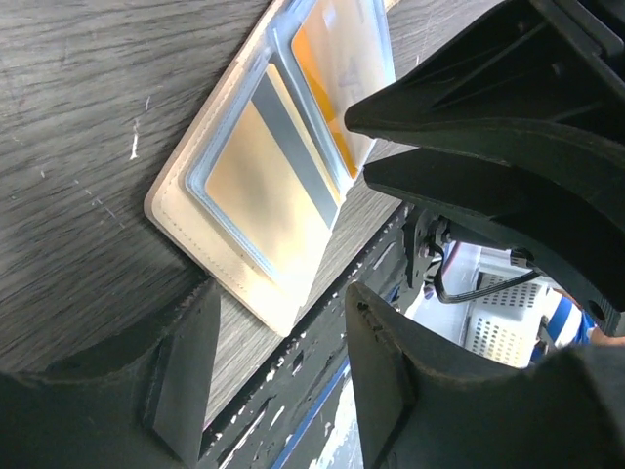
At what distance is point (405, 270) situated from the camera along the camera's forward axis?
0.354 meters

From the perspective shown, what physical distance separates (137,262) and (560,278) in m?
0.149

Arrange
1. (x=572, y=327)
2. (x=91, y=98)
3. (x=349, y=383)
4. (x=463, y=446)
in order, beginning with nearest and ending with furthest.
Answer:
(x=463, y=446) < (x=91, y=98) < (x=349, y=383) < (x=572, y=327)

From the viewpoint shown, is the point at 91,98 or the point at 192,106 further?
the point at 192,106

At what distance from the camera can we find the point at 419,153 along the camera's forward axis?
0.204 meters

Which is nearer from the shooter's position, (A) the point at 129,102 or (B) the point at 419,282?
(A) the point at 129,102

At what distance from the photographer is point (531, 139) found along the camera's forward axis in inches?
4.89

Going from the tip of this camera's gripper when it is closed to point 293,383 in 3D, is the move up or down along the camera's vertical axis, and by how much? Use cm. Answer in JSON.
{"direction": "down", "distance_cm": 6.1}

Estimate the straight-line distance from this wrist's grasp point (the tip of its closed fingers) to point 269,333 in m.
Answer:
0.052

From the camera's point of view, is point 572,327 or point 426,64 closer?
point 426,64

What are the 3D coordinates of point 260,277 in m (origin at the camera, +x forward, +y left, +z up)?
(0.169, 0.021, -0.017)

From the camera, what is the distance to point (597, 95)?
0.122m

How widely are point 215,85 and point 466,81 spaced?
0.292 feet

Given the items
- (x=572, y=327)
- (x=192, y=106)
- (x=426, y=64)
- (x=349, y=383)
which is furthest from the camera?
(x=572, y=327)

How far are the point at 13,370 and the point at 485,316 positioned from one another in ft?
2.516

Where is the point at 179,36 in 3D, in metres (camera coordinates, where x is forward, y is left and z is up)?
(0.116, 0.037, 0.055)

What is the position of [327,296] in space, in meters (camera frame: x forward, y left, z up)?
(0.246, -0.008, -0.036)

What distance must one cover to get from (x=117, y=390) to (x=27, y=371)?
0.186 feet

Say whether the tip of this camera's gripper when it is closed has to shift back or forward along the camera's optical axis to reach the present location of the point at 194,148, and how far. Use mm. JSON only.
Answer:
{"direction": "back", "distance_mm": 26}

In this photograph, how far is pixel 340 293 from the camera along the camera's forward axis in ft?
0.837

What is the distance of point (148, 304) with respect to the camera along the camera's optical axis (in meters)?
0.126

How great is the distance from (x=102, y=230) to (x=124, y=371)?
54mm

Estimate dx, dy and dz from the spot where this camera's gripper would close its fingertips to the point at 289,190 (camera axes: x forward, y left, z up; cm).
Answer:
(2.0, -0.2, 3.6)

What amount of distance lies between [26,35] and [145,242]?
0.191 feet

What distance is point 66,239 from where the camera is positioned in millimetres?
99

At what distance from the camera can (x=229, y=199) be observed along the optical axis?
0.140 m

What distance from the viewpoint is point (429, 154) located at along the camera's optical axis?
0.202 meters
